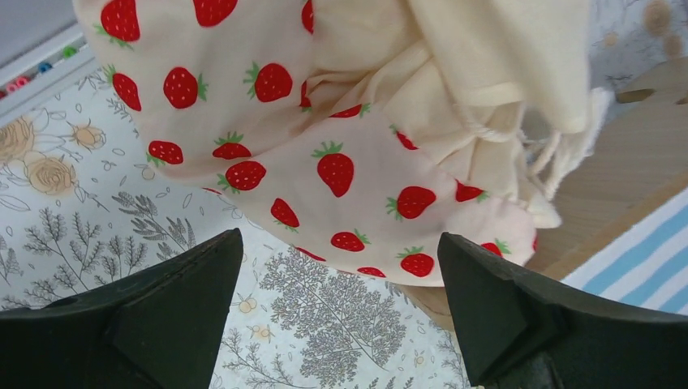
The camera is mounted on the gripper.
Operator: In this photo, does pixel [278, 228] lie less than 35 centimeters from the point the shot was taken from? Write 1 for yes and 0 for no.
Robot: 1
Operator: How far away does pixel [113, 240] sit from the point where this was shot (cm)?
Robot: 27 centimeters
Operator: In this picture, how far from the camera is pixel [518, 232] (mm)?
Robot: 160 millimeters
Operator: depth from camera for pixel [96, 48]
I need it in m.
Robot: 0.14 meters
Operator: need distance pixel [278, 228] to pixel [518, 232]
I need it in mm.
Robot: 115 millimeters
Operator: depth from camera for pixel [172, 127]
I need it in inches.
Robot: 6 inches
